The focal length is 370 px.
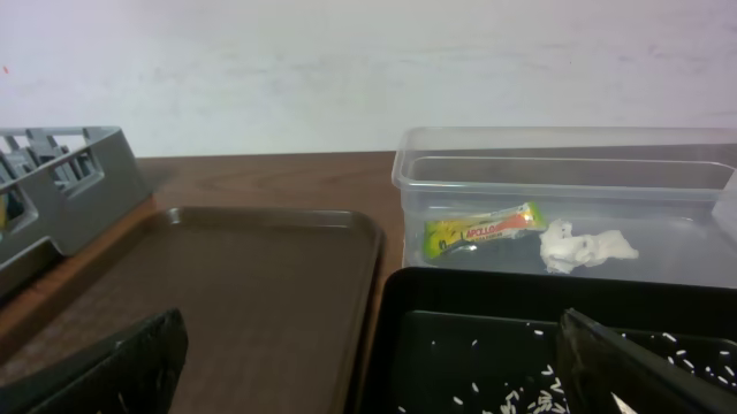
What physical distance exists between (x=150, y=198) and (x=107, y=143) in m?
0.095

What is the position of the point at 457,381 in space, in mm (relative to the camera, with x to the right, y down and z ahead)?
(65, 123, 260)

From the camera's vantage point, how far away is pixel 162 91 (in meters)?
0.605

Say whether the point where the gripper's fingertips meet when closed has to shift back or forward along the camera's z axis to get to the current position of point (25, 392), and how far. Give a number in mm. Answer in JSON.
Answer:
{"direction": "back", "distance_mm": 40}

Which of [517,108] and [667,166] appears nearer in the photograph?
[667,166]

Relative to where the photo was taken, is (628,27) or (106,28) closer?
(628,27)

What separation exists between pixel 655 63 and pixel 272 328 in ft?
1.941

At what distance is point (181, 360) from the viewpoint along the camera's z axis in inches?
3.72

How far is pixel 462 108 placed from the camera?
0.565 meters

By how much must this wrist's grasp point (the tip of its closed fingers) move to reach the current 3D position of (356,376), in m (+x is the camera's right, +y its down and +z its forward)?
(-0.006, 0.089, 0.174)

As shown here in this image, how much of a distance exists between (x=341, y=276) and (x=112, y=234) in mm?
312

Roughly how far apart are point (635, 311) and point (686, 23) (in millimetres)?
429

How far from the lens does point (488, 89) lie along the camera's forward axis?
1.793 feet

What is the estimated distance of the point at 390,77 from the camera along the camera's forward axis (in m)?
0.555

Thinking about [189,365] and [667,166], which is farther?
[667,166]

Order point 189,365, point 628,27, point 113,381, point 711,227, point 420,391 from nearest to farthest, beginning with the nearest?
point 113,381
point 420,391
point 189,365
point 711,227
point 628,27

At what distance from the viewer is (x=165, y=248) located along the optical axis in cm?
42.3

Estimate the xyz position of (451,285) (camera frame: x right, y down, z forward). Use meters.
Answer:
(0.070, 0.065, 0.302)

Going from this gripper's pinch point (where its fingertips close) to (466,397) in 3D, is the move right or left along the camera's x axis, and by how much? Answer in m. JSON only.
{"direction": "right", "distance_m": 0.069}

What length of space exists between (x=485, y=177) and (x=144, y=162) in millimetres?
577

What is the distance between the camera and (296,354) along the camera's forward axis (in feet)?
0.949

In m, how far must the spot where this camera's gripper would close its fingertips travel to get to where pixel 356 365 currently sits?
0.200

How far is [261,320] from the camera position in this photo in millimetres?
322

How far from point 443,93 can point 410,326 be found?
1.233 ft

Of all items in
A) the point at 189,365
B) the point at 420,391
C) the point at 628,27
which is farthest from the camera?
the point at 628,27

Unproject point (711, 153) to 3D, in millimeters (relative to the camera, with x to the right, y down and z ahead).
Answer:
(330, -49, 352)

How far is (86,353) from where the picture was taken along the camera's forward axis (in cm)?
6.7
